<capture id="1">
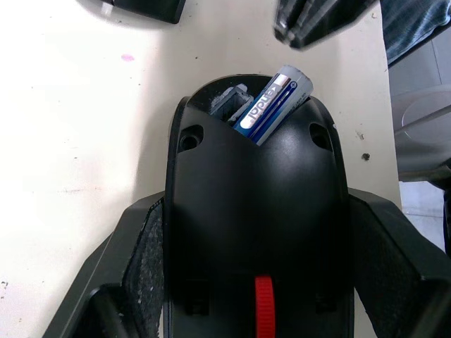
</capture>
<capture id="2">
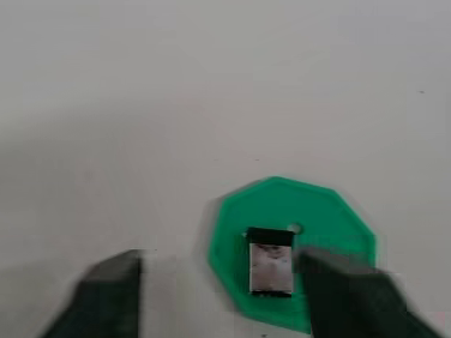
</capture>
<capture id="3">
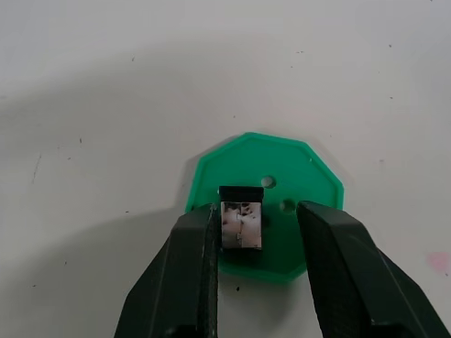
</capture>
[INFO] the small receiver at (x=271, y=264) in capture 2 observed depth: 12.3 cm
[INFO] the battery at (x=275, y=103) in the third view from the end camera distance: 8.6 cm
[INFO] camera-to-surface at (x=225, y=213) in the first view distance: 7.9 cm
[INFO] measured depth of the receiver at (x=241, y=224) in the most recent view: 9.9 cm
